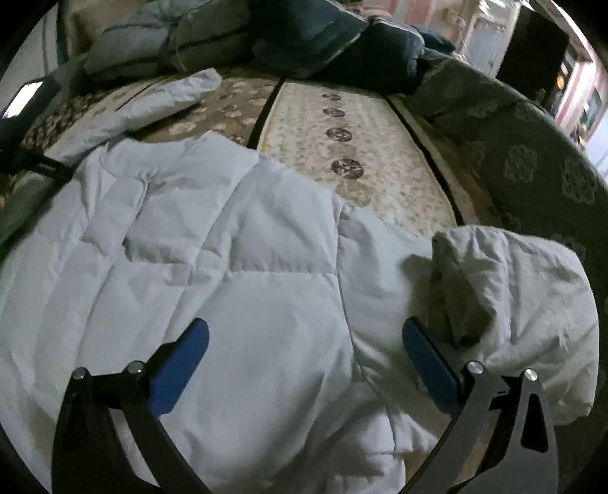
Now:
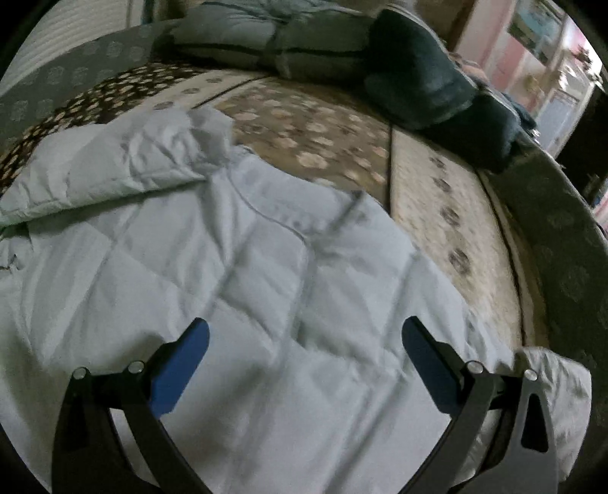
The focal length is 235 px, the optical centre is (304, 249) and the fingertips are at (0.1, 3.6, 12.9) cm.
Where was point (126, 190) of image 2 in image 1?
[39, 196]
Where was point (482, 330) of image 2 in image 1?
[367, 221]
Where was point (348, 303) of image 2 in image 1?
[166, 216]
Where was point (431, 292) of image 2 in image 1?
[268, 189]
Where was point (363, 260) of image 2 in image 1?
[189, 180]
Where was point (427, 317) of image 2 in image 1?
[264, 213]
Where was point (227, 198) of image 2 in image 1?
[95, 174]
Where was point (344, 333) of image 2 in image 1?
[159, 241]
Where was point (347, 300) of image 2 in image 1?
[165, 215]
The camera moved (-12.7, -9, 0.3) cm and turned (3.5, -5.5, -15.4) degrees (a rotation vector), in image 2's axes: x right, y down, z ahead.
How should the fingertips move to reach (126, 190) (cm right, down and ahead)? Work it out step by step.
Match in image 1: (39, 196)
Lens distortion: too large to triangulate
Depth by eye: about 17.3 cm
Right of the camera: about -17.2 cm
Down from the camera: about -5.7 cm
From the fingertips = (right, down, depth) - fingertips = (-17.2, -5.7, 17.3) - (0.1, 3.6, 12.9) = (-17.3, -9.3, 4.4) cm
Between the fingers? no
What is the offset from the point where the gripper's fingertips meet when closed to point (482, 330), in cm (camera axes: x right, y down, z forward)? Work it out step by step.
Match in image 1: (367, 221)
Lens distortion: too large to triangulate
Depth by eye: about 20.2 cm
Right of the camera: about 20.6 cm
Down from the camera: about 9.4 cm
From the fingertips = (right, down, depth) - fingertips = (20.6, 9.4, 20.2) - (0.1, 3.6, 12.9) = (20.5, 5.8, 7.3) cm
Between the fingers? no
